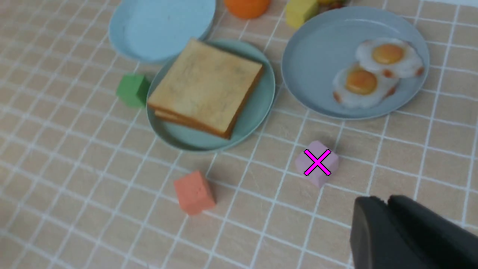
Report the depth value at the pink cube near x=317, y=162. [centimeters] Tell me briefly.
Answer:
From the viewpoint of this photo, the pink cube near x=317, y=162 is 37.8 cm away.
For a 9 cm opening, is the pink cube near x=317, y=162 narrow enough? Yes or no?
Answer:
Yes
